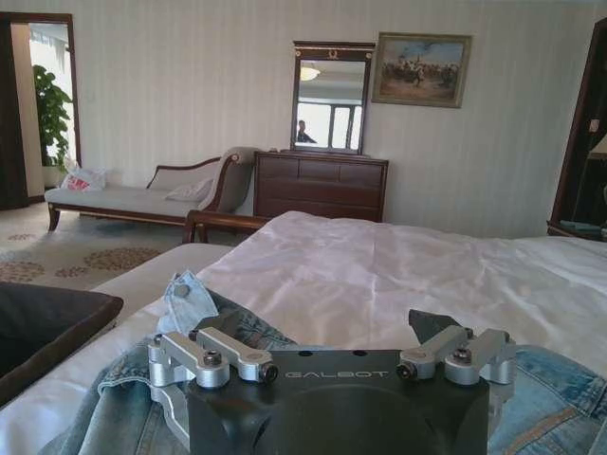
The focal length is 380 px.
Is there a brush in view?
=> no
